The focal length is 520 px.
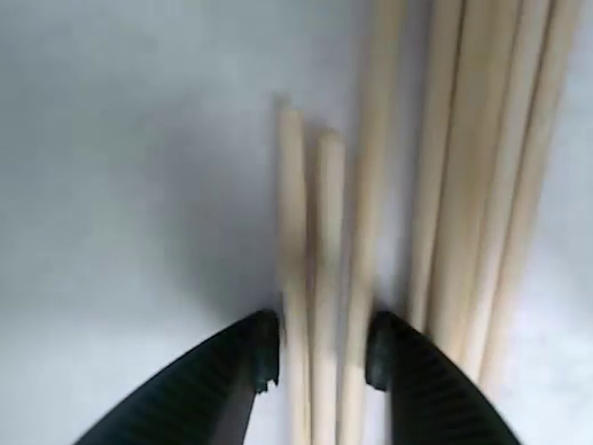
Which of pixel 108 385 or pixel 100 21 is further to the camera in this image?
pixel 108 385

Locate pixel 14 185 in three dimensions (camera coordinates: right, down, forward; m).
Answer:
(-0.065, -0.009, 0.120)

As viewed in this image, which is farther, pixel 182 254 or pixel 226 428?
pixel 182 254

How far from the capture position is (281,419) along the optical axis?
14.3 centimetres

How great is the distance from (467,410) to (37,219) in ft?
0.34

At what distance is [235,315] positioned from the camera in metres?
0.13

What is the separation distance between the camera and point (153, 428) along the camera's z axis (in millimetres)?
88

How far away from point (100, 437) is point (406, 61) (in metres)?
0.10

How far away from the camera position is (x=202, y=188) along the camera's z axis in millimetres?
122

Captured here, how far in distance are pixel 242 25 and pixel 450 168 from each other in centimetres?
5.6

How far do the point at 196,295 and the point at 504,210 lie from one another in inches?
3.09

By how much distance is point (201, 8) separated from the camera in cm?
11.0

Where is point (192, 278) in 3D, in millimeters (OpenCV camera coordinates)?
(-26, 14, 130)

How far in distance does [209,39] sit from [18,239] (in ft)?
0.21

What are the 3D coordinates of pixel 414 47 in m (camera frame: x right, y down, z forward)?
(0.026, -0.038, 0.114)

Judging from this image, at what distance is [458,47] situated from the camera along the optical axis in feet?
0.37

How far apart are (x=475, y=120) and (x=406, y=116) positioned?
1.5 cm

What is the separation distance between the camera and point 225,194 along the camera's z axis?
12.3 cm

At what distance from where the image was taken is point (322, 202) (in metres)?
0.12

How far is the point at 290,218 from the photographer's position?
0.12m
